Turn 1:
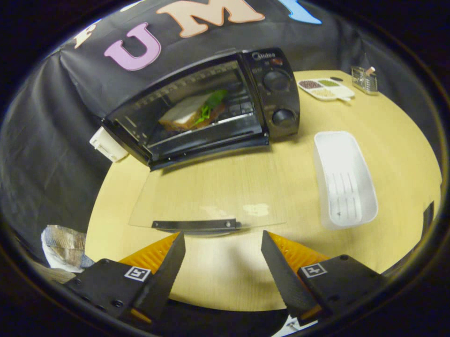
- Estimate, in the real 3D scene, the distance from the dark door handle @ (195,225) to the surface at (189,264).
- Approx. 9.1 cm.
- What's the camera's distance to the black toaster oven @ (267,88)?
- Approx. 17.4 cm.
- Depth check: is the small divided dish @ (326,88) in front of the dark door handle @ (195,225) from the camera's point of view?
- Nope.
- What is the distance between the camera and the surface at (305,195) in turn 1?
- Approx. 20.7 cm.
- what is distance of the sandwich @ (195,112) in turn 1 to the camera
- Approx. 24.3 cm.
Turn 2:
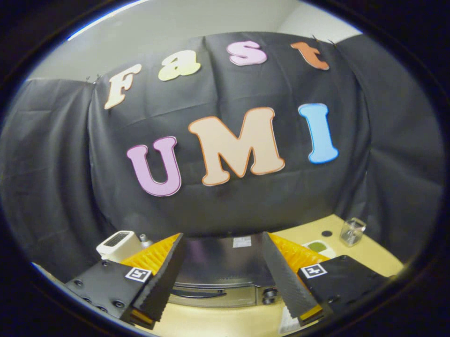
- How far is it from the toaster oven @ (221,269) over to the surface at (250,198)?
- Approx. 40.9 cm.
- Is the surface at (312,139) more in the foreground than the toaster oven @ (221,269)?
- Nope.
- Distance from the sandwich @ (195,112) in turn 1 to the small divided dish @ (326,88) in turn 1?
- Approx. 39.9 cm.
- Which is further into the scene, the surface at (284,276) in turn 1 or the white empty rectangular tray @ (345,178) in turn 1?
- The white empty rectangular tray @ (345,178) in turn 1.
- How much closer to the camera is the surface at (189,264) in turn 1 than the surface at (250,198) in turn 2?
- 44.5 cm.
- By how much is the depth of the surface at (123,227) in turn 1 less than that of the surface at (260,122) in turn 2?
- 29.8 cm.
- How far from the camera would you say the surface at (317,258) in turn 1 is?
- Approx. 7.6 cm.
